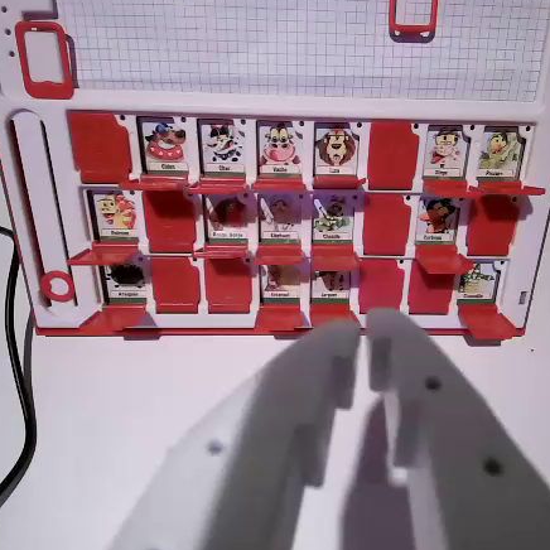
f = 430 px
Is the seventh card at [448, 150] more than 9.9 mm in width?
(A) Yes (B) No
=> (A) Yes
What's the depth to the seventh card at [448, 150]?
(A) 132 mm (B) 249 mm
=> (B) 249 mm
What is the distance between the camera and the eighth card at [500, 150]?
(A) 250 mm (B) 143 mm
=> (A) 250 mm
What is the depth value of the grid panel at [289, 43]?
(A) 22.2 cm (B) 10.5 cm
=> (A) 22.2 cm
